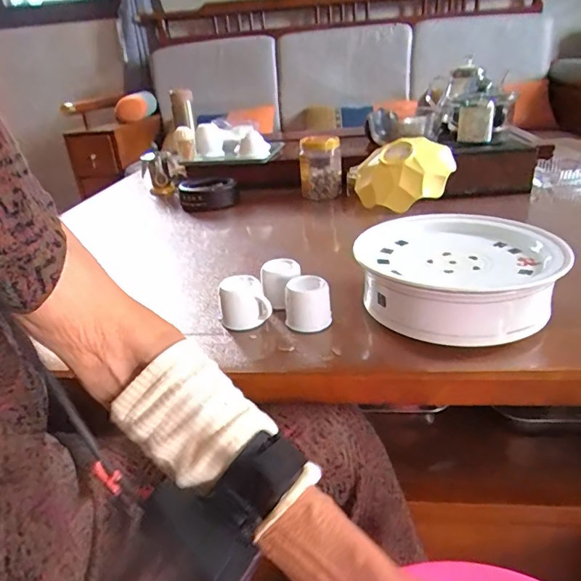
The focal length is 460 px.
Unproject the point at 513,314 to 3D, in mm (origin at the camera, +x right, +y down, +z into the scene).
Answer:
(219, 23, 456)

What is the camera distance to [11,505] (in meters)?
0.312

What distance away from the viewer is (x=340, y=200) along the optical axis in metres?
1.044

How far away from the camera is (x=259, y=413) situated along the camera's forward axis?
30.6cm

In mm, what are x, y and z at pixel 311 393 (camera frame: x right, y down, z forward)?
(21, 106, 479)

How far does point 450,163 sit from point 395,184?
122mm

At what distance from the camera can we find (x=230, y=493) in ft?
0.904

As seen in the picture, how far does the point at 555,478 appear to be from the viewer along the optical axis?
568mm

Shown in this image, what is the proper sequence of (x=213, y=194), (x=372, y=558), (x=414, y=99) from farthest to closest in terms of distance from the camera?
(x=414, y=99), (x=213, y=194), (x=372, y=558)

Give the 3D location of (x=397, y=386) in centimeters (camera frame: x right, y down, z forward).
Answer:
(10.7, 9.5, 46.3)

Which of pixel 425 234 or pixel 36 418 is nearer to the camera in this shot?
pixel 36 418

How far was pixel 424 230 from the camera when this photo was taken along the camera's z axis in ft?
2.032

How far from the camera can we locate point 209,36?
8.163ft

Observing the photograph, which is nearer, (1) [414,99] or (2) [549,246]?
(2) [549,246]

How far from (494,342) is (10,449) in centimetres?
43.5

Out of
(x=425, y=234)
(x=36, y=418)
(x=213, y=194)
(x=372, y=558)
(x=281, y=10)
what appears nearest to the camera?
(x=372, y=558)

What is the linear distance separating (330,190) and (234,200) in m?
0.222

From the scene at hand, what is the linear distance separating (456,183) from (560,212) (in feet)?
0.790

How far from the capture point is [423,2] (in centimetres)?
225.4

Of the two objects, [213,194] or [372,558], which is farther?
[213,194]

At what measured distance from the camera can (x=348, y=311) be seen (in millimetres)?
1091

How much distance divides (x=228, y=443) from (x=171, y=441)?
38mm

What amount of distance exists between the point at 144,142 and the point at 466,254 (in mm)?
2006
